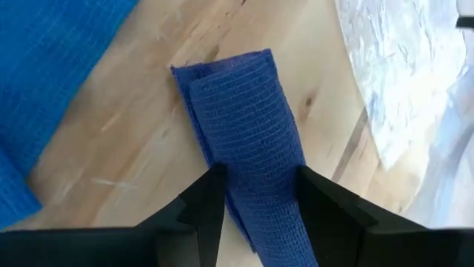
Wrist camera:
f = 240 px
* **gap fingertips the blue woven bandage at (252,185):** 0.6 centimetres
